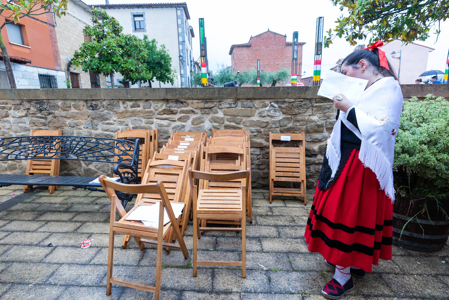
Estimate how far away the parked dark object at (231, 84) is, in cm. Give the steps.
Endpoints: (223, 84), (237, 83)
Real size ~ 35.6 cm
Apparent size = sqrt((237 - 223)**2 + (84 - 83)**2) = 14 px
Focal length ~ 230 px
Distance = focal length * real size / apparent size = 230 * 35.6 / 14 = 584.9 cm
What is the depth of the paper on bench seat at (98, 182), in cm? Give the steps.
Endpoints: (89, 182), (120, 177)
Real size ~ 38.8 cm
Apparent size = sqrt((120 - 89)**2 + (182 - 177)**2) = 31 px
Distance = focal length * real size / apparent size = 230 * 38.8 / 31 = 287.9 cm
